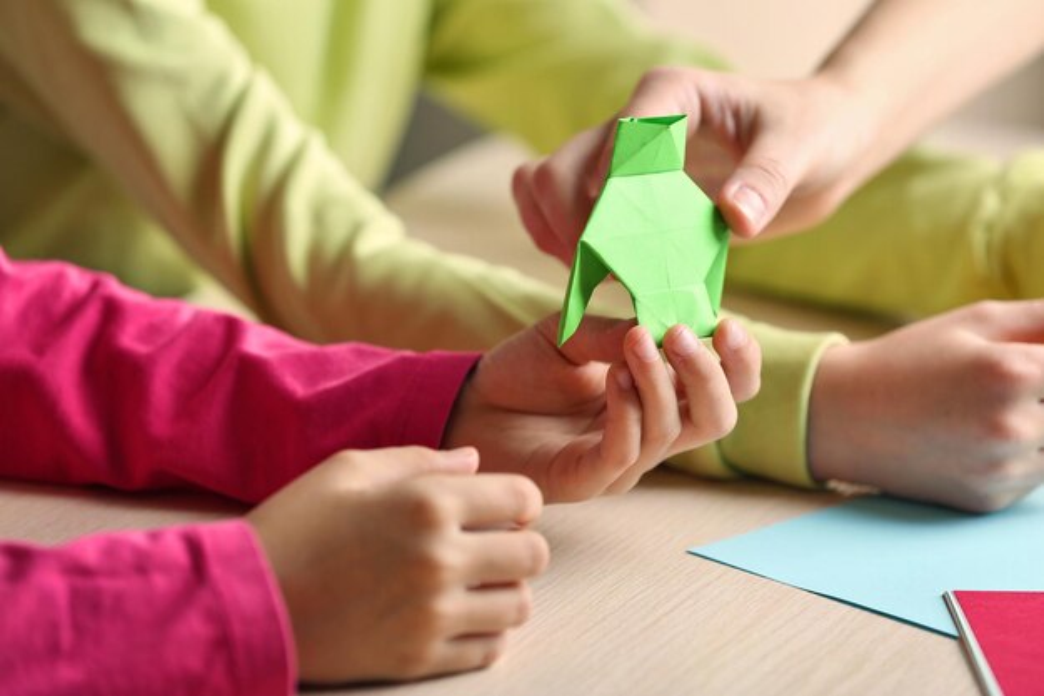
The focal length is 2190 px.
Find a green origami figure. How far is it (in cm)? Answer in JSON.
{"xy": [652, 236], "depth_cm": 77.1}
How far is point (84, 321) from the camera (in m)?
0.88
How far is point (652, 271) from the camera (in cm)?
77.0
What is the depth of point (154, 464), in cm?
84.4
